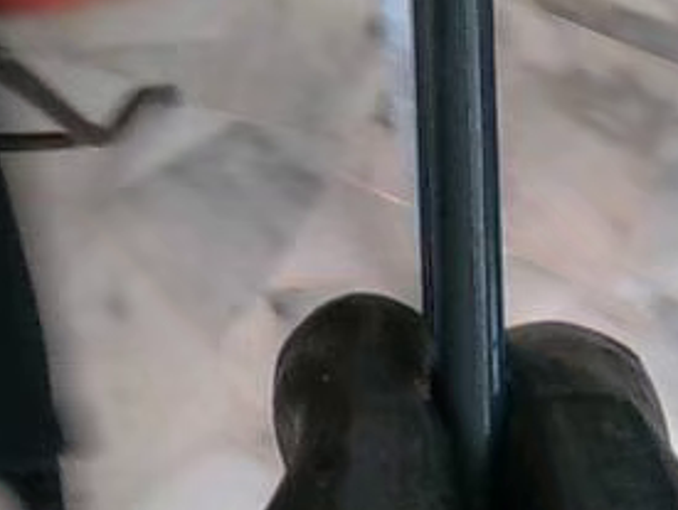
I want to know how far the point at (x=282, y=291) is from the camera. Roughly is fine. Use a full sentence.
In this image, the depth of the point at (x=282, y=291) is roughly 94cm.
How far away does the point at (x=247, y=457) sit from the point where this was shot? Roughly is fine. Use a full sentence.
Measured from the camera, the point at (x=247, y=457) is 84cm away.
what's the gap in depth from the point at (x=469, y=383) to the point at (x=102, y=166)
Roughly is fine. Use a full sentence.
Along the depth axis, the point at (x=102, y=166) lies beyond the point at (x=469, y=383) by 98cm.
